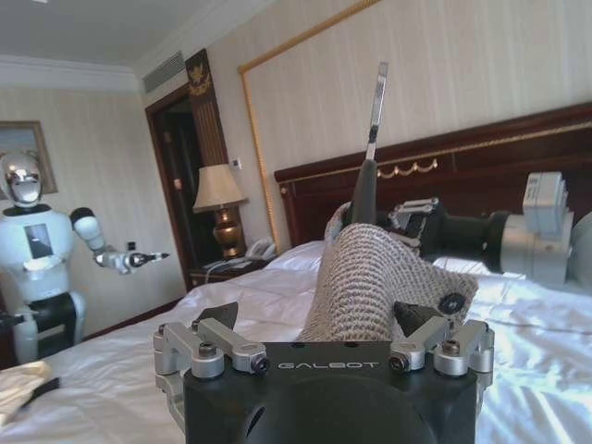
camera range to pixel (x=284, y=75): 2.46 m.
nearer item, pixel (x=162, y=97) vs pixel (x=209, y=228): Pixel (x=162, y=97).
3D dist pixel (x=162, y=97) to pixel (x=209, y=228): 1.44 m.
